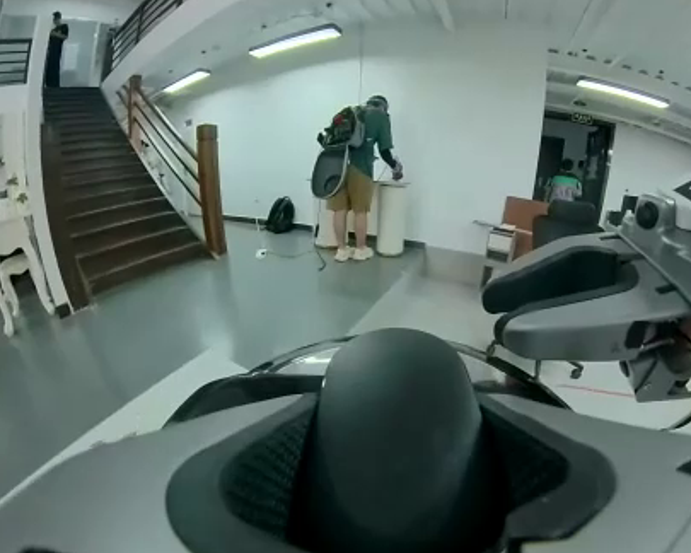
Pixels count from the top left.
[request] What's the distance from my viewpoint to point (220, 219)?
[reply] around 255.0 cm
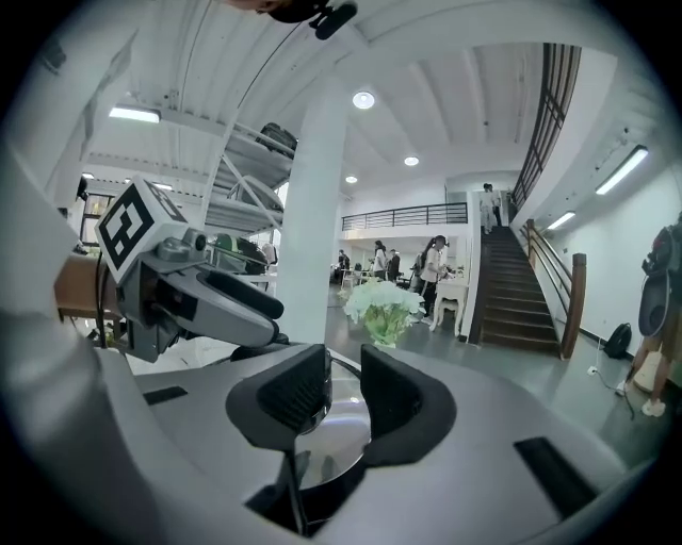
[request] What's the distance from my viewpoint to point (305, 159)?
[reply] around 87.1 cm
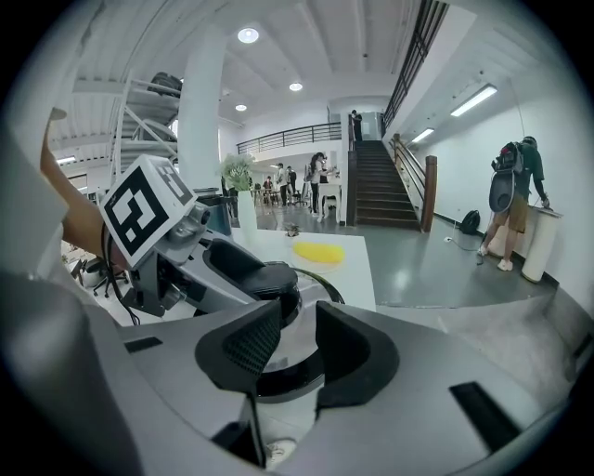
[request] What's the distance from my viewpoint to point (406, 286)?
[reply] around 96.4 cm
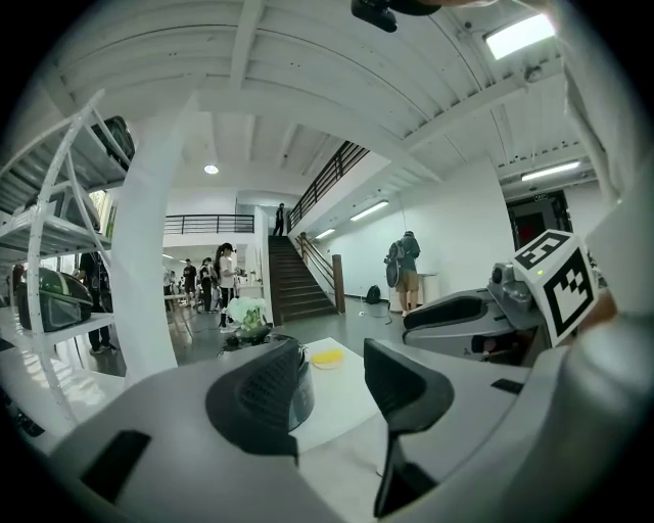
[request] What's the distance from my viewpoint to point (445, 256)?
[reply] around 244.6 cm
